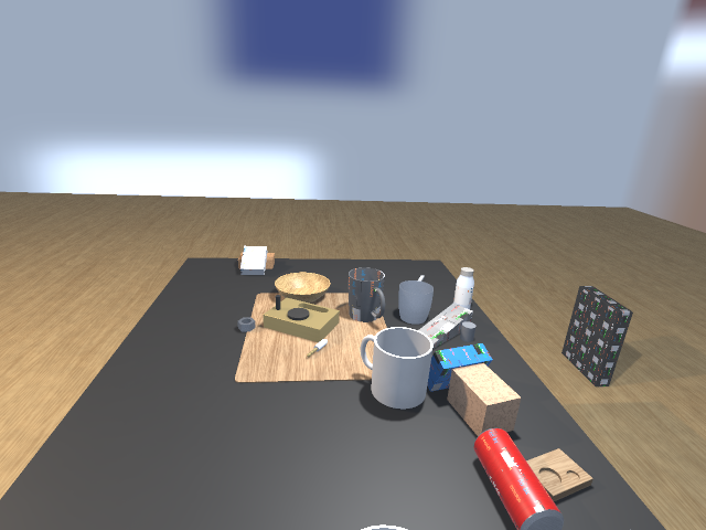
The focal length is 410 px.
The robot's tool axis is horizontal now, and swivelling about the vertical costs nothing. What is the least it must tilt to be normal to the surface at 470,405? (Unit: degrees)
0
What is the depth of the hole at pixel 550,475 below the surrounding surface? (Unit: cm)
0.5
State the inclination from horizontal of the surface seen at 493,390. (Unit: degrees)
0
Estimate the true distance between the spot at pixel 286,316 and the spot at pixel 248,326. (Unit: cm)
8.1
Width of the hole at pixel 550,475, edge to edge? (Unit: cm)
2.8
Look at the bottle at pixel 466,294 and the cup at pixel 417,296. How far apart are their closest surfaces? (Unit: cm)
9.0
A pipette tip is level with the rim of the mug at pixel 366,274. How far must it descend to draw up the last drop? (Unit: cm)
9.8
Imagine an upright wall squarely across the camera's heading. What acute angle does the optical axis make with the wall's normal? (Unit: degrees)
21
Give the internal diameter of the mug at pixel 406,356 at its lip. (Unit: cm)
9.0
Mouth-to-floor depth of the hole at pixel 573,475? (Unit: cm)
0.3
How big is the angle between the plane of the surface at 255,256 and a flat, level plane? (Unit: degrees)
28
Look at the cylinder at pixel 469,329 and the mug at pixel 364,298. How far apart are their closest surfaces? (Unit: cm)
17.0
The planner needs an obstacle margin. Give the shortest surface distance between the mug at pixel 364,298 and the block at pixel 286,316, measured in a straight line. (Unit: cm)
3.4
